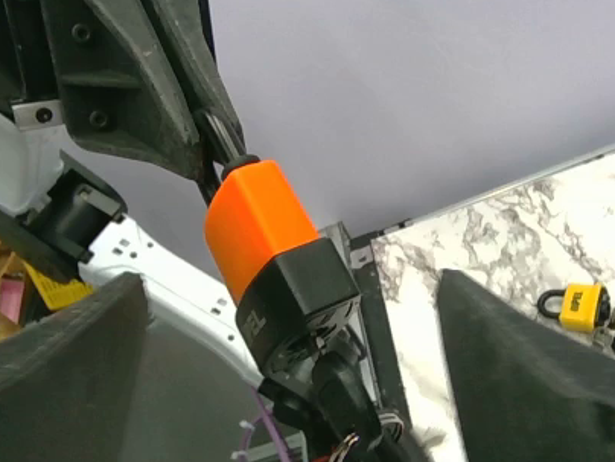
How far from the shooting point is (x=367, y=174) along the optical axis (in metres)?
0.78

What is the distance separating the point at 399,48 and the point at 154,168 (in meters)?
0.33

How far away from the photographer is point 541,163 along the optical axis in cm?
79.2

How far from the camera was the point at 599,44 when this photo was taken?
2.247 feet

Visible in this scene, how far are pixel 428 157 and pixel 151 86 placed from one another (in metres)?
0.64

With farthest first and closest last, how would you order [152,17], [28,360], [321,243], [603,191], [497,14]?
1. [603,191]
2. [497,14]
3. [152,17]
4. [321,243]
5. [28,360]

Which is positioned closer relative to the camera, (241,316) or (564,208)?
(241,316)

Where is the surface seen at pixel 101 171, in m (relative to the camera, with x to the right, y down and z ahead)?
(-0.256, -0.074, 0.742)

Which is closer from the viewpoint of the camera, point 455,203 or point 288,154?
point 288,154

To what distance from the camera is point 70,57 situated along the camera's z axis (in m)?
0.21

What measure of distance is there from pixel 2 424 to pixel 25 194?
462mm

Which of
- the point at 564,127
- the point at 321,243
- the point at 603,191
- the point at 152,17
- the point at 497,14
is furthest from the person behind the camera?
the point at 564,127

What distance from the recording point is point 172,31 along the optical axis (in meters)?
0.18

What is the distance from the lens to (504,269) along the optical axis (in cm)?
68.0

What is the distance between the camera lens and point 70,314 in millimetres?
112

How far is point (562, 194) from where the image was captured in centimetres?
71.7

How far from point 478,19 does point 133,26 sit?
562 millimetres

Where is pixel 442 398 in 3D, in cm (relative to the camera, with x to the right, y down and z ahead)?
(13.6, 16.8, 60.6)

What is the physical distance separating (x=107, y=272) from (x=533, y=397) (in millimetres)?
488

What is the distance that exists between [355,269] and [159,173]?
28.0 cm

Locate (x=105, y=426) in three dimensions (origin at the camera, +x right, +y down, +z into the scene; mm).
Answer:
(-39, 38, 118)

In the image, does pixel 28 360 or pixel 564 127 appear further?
pixel 564 127

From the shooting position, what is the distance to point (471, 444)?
12.2cm
